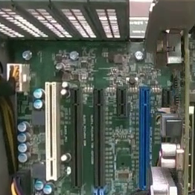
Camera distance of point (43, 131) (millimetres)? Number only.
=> 277
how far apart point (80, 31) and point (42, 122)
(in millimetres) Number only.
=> 88
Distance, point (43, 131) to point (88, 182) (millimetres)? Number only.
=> 62
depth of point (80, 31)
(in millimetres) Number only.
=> 239
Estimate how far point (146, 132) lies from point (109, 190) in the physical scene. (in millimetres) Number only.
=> 64
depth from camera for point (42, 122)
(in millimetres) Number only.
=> 272
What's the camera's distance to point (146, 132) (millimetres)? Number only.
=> 262
